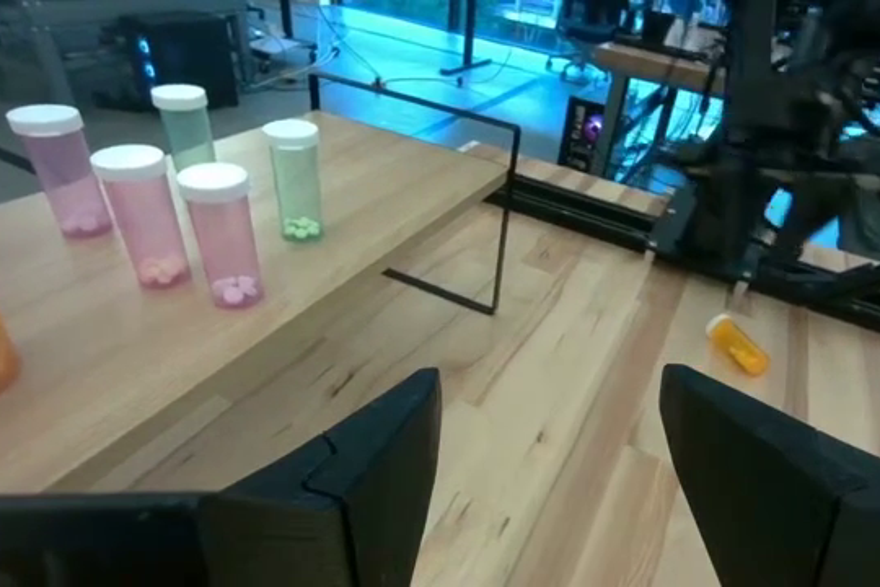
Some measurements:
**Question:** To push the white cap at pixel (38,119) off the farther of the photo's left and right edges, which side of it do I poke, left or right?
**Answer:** left

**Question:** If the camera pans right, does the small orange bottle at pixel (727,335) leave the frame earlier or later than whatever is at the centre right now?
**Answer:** later

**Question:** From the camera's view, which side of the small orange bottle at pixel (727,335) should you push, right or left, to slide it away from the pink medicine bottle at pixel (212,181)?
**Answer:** left

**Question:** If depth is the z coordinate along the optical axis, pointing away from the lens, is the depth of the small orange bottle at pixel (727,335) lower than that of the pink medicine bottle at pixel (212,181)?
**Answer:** no

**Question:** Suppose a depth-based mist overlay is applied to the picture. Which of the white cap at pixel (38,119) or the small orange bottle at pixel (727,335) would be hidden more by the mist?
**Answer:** the small orange bottle

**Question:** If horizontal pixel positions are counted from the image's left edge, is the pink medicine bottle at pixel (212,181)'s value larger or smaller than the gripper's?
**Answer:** smaller

